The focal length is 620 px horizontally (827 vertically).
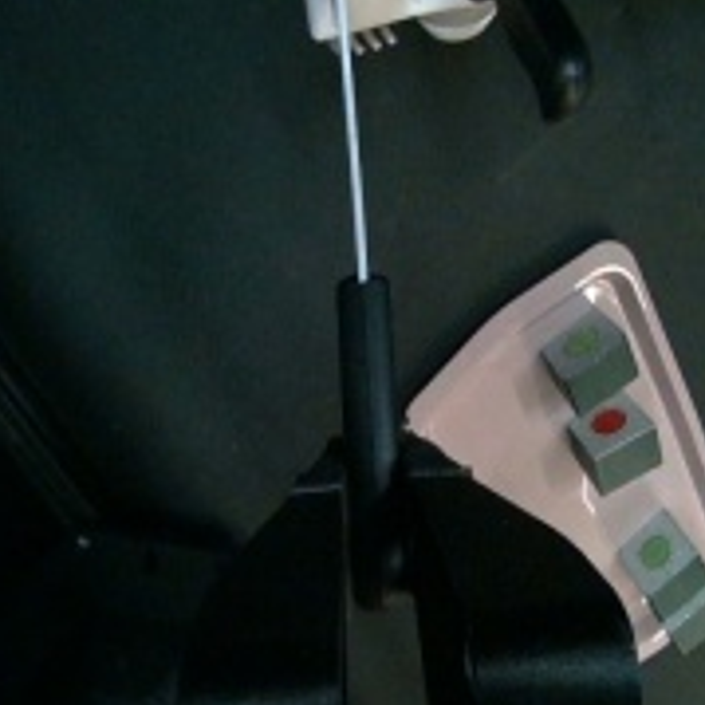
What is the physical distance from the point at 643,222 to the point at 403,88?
136mm

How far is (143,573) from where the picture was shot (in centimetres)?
36.6

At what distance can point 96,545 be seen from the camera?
1.175 feet

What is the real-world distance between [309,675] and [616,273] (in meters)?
0.295

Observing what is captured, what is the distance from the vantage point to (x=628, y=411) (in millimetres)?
330

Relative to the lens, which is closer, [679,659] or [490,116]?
[490,116]

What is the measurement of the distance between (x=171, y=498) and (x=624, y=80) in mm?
296

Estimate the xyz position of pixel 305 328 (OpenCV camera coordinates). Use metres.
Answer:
(-0.025, -0.009, 0.334)

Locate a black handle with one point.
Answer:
[348, 380]

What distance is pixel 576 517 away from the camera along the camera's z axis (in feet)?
1.213

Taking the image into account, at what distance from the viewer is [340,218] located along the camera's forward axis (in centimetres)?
31.7

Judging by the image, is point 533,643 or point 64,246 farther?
point 64,246

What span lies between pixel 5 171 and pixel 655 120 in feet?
1.058

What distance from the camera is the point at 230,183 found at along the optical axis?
0.311m

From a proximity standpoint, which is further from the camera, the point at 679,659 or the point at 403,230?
the point at 679,659

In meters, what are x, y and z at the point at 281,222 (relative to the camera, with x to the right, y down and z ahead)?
(-0.036, -0.050, 0.317)

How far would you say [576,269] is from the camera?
1.043ft

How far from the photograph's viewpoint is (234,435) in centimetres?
35.2
